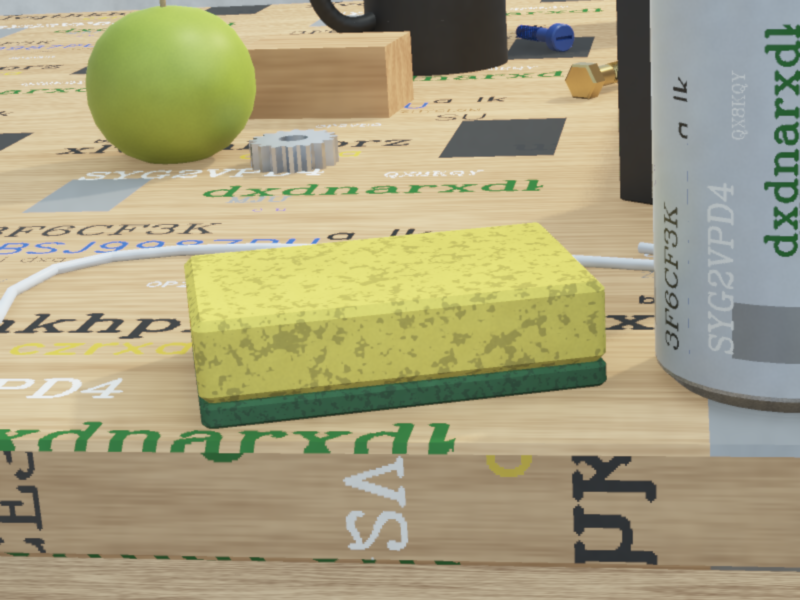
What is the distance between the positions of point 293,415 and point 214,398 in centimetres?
1.9

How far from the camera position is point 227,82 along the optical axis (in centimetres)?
63.8

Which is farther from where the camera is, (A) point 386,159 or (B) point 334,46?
(B) point 334,46

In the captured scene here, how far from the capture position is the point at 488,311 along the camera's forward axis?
1.239 feet

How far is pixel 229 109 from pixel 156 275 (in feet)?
0.499

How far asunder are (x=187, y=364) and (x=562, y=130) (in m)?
0.302

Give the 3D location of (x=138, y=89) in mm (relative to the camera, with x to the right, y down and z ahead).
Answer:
(-100, -81, 628)

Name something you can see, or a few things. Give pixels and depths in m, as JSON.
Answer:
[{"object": "bolt", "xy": [590, 78], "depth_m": 0.744}, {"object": "block", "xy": [332, 75], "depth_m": 0.735}]

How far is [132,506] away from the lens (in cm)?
37.5

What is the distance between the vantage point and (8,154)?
0.705 metres

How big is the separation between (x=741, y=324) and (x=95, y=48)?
0.362m

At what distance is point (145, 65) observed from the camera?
627 millimetres

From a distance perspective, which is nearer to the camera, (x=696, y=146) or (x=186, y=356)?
(x=696, y=146)

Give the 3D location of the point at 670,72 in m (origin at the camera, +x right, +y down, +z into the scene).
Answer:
(0.059, -0.050, 0.359)

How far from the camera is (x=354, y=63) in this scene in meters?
0.731

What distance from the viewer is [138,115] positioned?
2.073 feet

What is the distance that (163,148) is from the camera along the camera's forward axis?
64.1 cm

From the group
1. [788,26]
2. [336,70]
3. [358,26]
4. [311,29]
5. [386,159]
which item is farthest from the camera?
[311,29]
